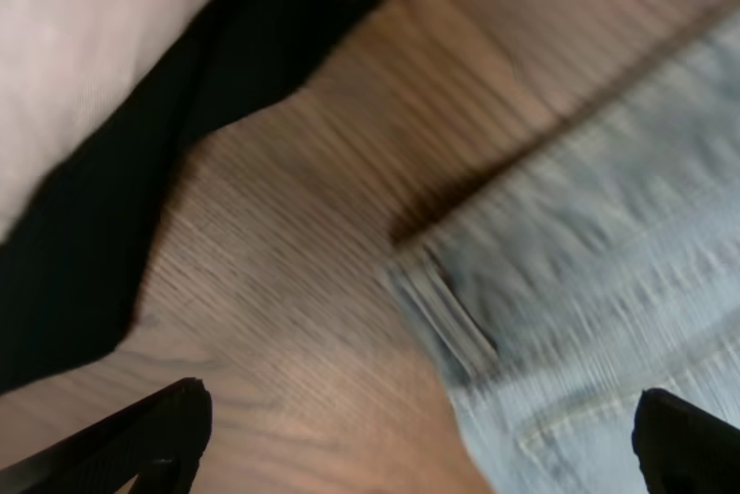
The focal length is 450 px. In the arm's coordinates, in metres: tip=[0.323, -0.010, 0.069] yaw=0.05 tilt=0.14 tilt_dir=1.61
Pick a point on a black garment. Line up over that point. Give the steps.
Black garment: pixel (69, 262)
Spot straight below the gripper: (423, 273)
Offset right in the picture ≈ -0.122 m
Offset up in the picture ≈ 0.009 m
Picture right, in the arm's axes = (cos(yaw), sin(yaw)) = (cos(0.05), sin(0.05)) = (0.999, 0.050)
Picture up, in the arm's axes = (-sin(yaw), cos(yaw)) = (-0.050, 0.999)
Move = offset right × picture right + offset up × picture up = -0.122 × (0.999, 0.050) + 0.009 × (-0.050, 0.999) = (-0.122, 0.003) m
New position = tip + move = (0.323, -0.010) + (-0.122, 0.003) = (0.201, -0.007) m
Length of the move = √((-0.122)² + 0.003²) = 0.122 m
Already lined up (within 0.02 m)? 0.122 ≥ 0.02, so no
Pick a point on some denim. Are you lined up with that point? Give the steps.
Denim: pixel (647, 266)
Spot straight below the gripper: (423, 273)
Offset right in the picture ≈ 0.085 m
Offset up in the picture ≈ 0.004 m
Picture right, in the arm's axes = (cos(yaw), sin(yaw)) = (cos(0.05), sin(0.05)) = (0.999, 0.050)
Picture up, in the arm's axes = (-sin(yaw), cos(yaw)) = (-0.050, 0.999)
Move = offset right × picture right + offset up × picture up = 0.085 × (0.999, 0.050) + 0.004 × (-0.050, 0.999) = (0.085, 0.008) m
New position = tip + move = (0.323, -0.010) + (0.085, 0.008) = (0.408, -0.002) m
Length of the move = √(0.085² + 0.008²) = 0.085 m
Lined up (within 0.02 m)? 0.085 ≥ 0.02, so no
